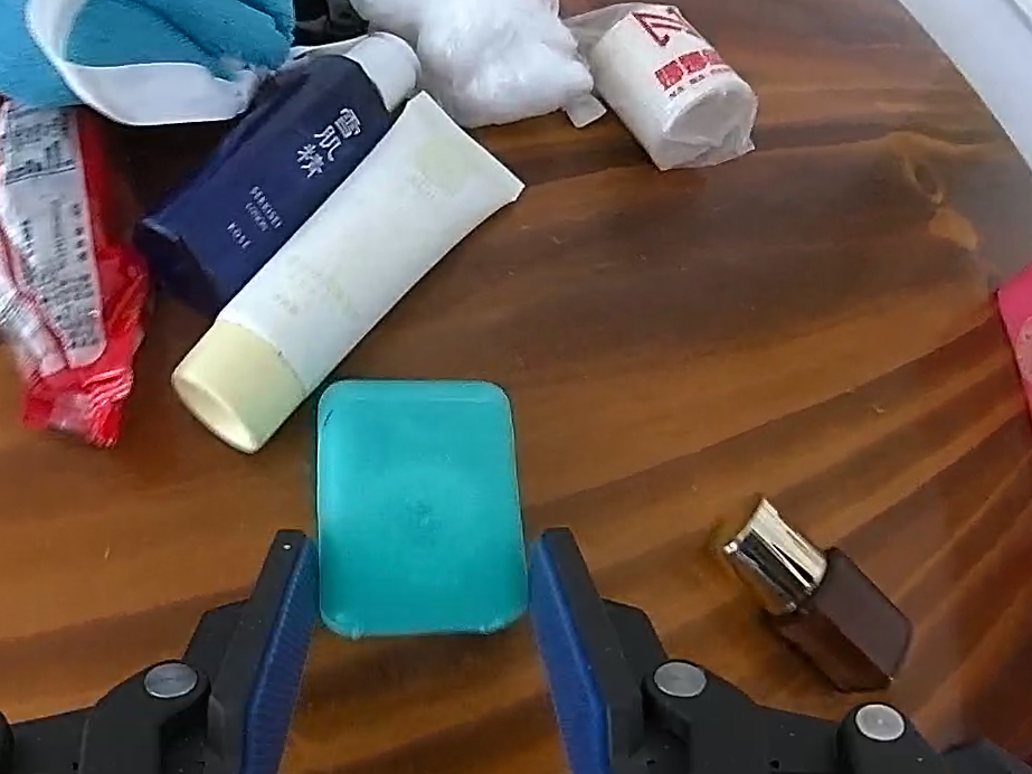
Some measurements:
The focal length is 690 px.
Q1. How far should the jaws open to grab the teal plastic case? [cm]
A1. About 3.9cm.

Q2. how far away is the teal plastic case from the camera in this shot
[cm]
A2. About 12.6cm.

